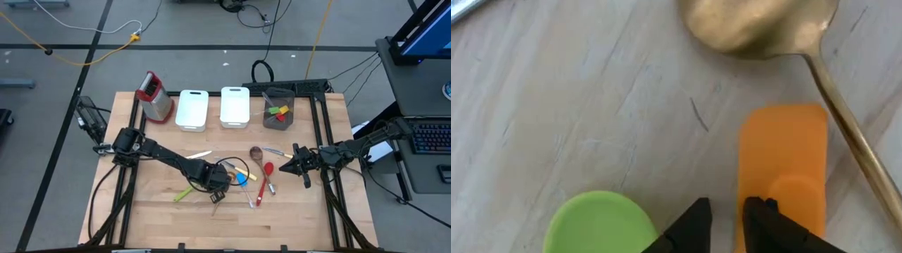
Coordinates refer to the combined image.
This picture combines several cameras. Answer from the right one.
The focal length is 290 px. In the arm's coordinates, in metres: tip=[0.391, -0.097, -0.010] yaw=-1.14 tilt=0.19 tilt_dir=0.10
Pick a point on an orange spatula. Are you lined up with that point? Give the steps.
Orange spatula: at (784, 175)
Going straight down, the gripper lands at: (722, 207)
Offset right in the image ≈ 0.021 m
Offset up in the image ≈ 0.014 m
Image right, in the arm's axes = (cos(yaw), sin(yaw)) = (cos(-1.14), sin(-1.14)) = (0.418, -0.909)
Image up, in the arm's axes = (-sin(yaw), cos(yaw)) = (0.909, 0.418)
Move = offset right · image right + offset up · image up = 0.021 · (0.418, -0.909) + 0.014 · (0.909, 0.418) = (0.022, -0.013) m
Target = tip + move = (0.391, -0.097) + (0.022, -0.013) = (0.413, -0.110) m
Distance to move = √(0.022² + (-0.013)²) = 0.026 m
Lined up (within 0.02 m)? 0.026 ≥ 0.02, so no
